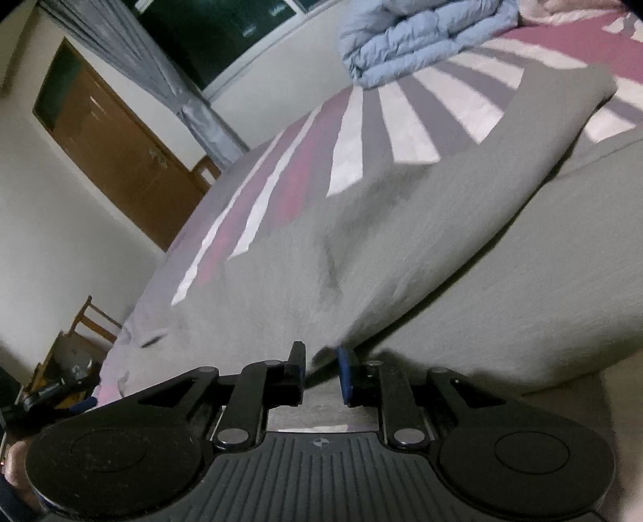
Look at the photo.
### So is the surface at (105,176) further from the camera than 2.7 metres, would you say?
nope

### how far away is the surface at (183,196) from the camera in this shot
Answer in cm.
194.1 centimetres

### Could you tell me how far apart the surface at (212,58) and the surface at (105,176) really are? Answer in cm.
126.3 centimetres

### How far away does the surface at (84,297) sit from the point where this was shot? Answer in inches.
65.1 inches

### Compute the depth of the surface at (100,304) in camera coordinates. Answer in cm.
175.9 centimetres

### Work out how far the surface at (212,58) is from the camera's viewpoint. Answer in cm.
136.0 centimetres

